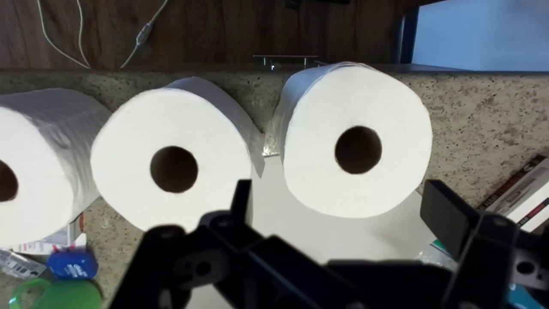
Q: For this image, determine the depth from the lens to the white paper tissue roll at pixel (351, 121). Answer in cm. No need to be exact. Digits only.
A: 26
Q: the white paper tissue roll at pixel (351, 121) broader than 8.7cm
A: Yes
